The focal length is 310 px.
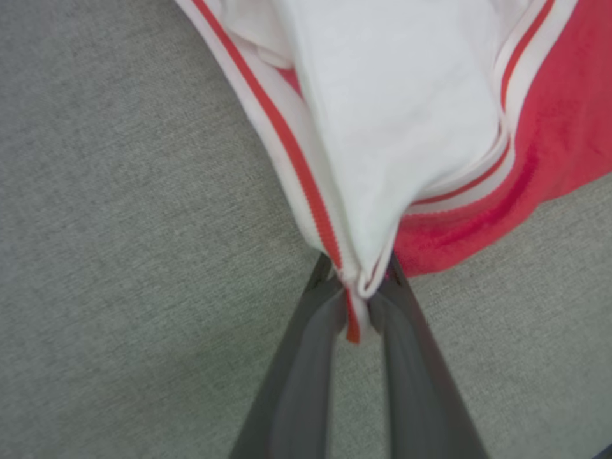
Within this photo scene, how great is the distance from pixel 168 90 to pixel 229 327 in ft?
0.305

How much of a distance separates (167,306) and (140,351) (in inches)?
0.79

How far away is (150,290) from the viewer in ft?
0.408

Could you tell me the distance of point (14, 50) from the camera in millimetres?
124

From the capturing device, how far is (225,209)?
4.80 inches

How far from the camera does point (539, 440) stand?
13.4cm

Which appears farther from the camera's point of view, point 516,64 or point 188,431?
point 188,431

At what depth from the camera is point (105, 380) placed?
127mm

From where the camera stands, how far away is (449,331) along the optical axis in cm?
12.5

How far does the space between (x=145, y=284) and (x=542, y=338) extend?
16.7cm

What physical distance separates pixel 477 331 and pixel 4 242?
0.622ft

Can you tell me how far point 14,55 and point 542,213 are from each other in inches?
8.71

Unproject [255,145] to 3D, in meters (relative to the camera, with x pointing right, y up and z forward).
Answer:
(-0.019, 0.032, 0.120)

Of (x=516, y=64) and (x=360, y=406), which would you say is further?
(x=360, y=406)

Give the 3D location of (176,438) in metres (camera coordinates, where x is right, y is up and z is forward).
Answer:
(-0.050, -0.082, 0.129)

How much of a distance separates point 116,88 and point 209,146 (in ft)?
0.135

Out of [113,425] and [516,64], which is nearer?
[516,64]

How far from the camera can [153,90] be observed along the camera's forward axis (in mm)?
121

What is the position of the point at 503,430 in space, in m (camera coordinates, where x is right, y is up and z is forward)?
(0.090, -0.093, 0.132)

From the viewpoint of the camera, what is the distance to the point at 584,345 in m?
0.128

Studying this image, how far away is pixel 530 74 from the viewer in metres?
0.107
